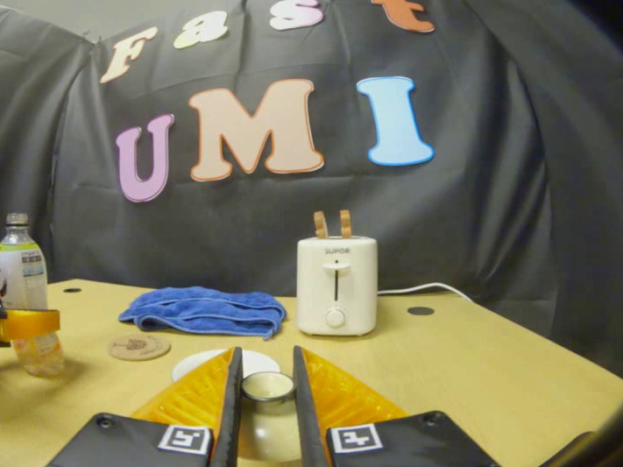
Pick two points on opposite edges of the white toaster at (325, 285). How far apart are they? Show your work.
Actual span ≈ 12.9 cm
Edge pixels: (297, 285), (377, 285)
Apparent span = 377 - 297 = 80 px
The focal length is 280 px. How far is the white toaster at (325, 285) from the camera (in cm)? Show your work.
Depth = focal length * actual span / apparent span = 280 * 12.9 / 80 = 45.1 cm
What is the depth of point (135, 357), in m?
0.33
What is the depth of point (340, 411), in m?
0.08
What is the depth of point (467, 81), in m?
0.56
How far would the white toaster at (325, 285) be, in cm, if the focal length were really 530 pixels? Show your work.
Depth = focal length * actual span / apparent span = 530 * 12.9 / 80 = 85.5 cm
